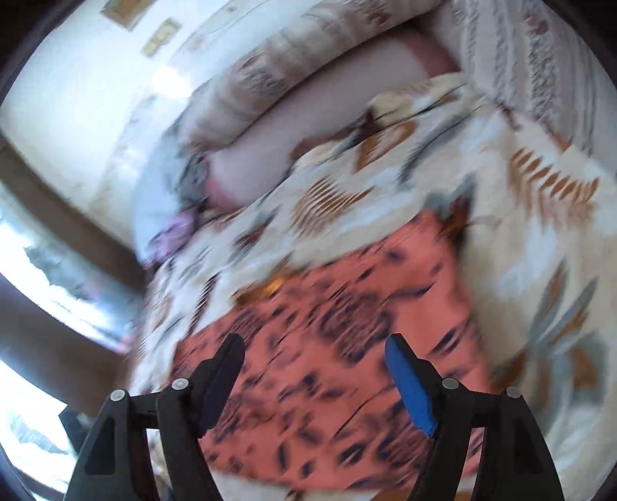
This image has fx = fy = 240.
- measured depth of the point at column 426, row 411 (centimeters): 6.3
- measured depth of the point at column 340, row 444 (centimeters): 15.7
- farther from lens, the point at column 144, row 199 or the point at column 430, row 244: point at column 144, row 199
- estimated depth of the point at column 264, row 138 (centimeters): 51.0
